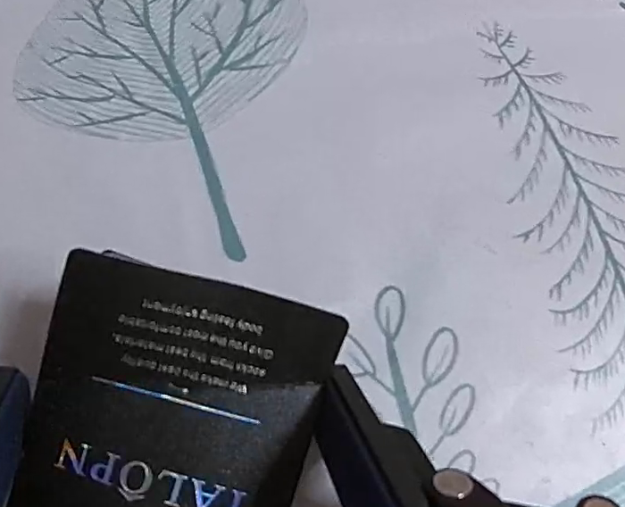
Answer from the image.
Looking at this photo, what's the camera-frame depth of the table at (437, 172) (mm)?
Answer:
About 154 mm.
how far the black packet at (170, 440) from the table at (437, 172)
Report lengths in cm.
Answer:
About 10 cm.
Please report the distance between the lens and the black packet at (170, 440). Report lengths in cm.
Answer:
About 10 cm.
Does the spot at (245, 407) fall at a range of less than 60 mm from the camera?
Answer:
No.
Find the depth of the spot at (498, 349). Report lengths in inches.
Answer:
About 5 in.
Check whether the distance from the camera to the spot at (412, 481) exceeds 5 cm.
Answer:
Yes.
